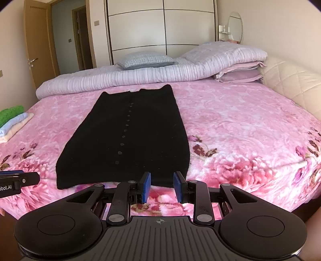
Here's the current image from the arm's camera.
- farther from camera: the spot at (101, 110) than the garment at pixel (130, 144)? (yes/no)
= yes
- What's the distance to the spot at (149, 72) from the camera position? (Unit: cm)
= 96.0
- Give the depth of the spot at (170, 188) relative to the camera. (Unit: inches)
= 12.4
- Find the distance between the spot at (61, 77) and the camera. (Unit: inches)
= 42.5
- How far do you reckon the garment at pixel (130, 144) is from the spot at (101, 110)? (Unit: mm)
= 346
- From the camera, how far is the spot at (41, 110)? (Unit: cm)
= 81.1
